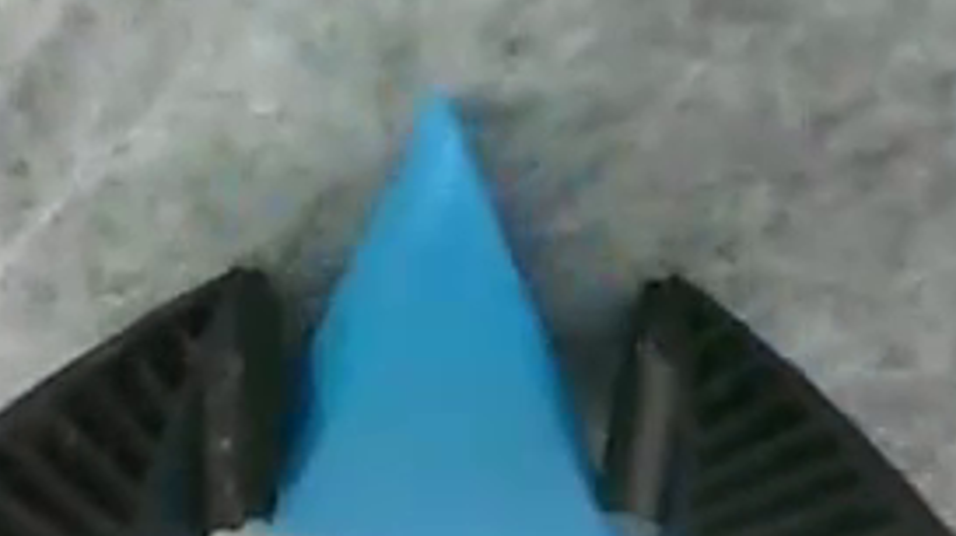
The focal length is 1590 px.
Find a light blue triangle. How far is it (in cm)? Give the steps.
Pixel: (446, 425)
Opposite edges: (284, 473), (558, 366)
Span in pixels = sqrt((558 - 284)^2 + (473 - 366)^2) = 294 px
Physical span: about 2.2 cm
Distance from the camera = focal length * physical span / span in pixels = 1590 * 2.2 / 294 = 11.9 cm
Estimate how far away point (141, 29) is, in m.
0.12
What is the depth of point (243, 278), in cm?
12.0
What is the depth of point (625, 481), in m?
0.11
